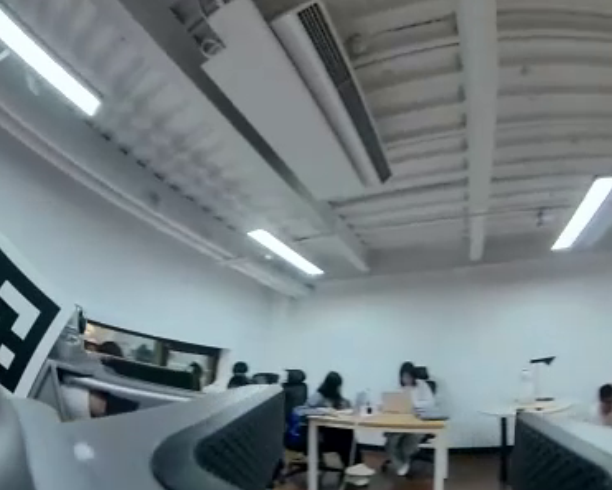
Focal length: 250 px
Give me the direct distance from the spot at pixel column 282, row 98 to the spot at pixel column 403, row 347. [m]
Answer: 3.04 metres
Distance of the spot at pixel column 550, row 111 from the lens (m)?
Answer: 1.17 metres
Depth estimate for the spot at pixel column 202, row 306, please. [m]
Answer: 3.24 metres
Which is closer to the camera if you compare the spot at pixel column 294, row 81 and the spot at pixel column 235, row 353?
Answer: the spot at pixel column 294, row 81
closest to cam between the spot at pixel column 282, row 98 and the spot at pixel column 428, row 292?
Answer: the spot at pixel column 282, row 98
depth of the spot at pixel column 403, row 347
[m]
Answer: 2.95 metres
